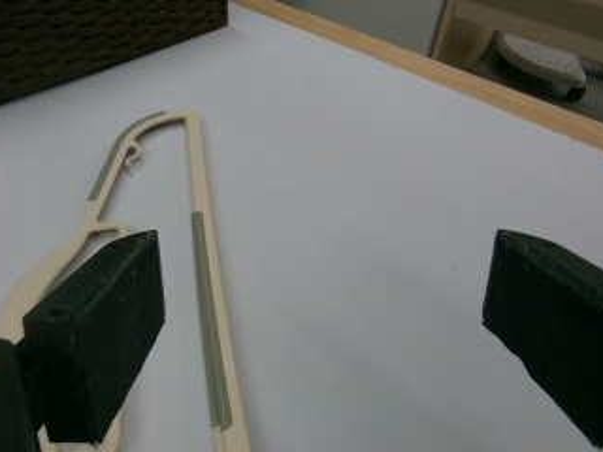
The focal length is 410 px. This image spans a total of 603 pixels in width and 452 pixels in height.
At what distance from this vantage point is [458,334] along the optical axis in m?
0.244

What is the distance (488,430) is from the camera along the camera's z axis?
0.207 meters

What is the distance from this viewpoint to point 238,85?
42.7cm

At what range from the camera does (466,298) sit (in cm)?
26.2

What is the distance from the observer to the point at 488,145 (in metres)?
0.377

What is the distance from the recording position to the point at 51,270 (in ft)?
0.832

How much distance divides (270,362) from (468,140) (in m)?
0.278

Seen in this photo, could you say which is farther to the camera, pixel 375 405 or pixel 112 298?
pixel 375 405

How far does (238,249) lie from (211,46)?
0.320 metres

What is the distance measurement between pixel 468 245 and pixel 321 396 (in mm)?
153

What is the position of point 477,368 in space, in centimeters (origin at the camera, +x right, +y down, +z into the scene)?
(9.8, 7.9, 23.0)

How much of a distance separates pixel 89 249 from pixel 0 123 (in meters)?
0.192

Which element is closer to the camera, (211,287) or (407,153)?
(211,287)

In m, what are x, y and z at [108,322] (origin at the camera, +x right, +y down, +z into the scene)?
(-0.035, 0.018, 0.073)

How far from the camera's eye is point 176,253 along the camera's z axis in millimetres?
273

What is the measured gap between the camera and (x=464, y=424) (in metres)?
0.209

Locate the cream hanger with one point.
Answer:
(204,311)

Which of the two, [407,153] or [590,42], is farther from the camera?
[590,42]
